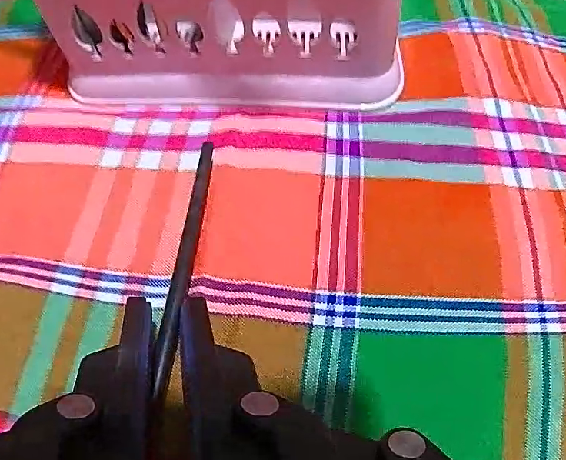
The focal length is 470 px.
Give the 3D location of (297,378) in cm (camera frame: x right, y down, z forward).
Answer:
(0.5, 4.0, 12.4)

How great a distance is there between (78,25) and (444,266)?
156 mm

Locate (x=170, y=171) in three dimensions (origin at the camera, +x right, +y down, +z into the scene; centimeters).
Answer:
(-3.9, -2.1, 16.3)

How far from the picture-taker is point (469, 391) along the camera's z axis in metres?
0.119

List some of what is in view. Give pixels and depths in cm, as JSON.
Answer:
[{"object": "pink basket", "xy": [226, 25], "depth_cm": 15.5}]

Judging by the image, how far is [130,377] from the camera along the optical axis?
0.285 feet

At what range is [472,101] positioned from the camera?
0.175 meters

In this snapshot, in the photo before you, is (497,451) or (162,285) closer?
(497,451)

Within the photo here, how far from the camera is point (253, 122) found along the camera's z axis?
17.3 centimetres

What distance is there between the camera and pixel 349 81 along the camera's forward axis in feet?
0.566

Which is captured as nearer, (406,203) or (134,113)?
(406,203)

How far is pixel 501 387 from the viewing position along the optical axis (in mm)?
119

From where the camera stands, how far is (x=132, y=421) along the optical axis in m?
0.077

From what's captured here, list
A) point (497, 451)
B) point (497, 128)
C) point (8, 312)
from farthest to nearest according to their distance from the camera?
point (497, 128)
point (8, 312)
point (497, 451)

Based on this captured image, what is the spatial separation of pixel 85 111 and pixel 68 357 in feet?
0.347

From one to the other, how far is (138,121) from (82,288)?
73mm

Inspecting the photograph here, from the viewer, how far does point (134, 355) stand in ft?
0.305

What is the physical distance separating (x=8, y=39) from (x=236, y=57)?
14.2 centimetres
